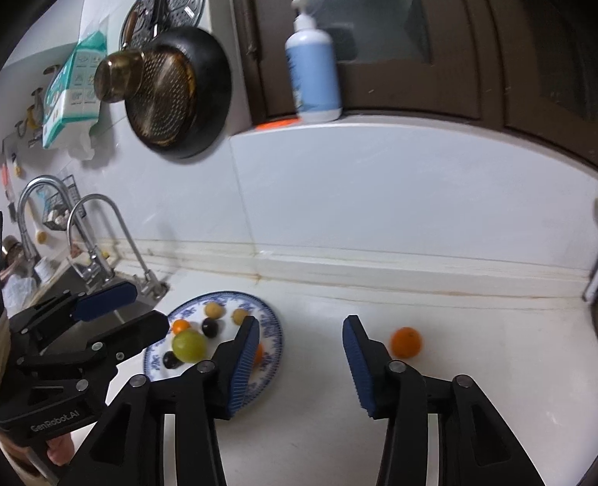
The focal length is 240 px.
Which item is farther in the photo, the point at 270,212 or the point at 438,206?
the point at 270,212

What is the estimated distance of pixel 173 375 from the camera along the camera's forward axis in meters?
0.256

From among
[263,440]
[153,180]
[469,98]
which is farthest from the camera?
[153,180]

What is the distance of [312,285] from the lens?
0.391m

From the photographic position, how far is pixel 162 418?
5.4 centimetres

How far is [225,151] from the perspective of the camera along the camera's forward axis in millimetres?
323

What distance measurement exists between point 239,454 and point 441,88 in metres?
0.522

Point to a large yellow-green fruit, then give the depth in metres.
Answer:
(189, 345), 0.261 metres

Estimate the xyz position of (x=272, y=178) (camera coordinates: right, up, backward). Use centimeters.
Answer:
(-3.8, 9.2, -32.9)

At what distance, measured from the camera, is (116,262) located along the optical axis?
22.30 inches

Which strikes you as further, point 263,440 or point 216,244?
point 216,244

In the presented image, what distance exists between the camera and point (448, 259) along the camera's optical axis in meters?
0.309

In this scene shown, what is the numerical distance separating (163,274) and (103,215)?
318mm

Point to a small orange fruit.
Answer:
(180, 325)

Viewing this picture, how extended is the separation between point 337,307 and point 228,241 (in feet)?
0.741

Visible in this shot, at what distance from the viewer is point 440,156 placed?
240 millimetres

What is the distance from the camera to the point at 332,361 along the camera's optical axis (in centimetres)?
26.7

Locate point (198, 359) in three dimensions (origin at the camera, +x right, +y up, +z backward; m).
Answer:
(-0.132, -0.150, -0.263)

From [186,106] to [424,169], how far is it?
1.036ft
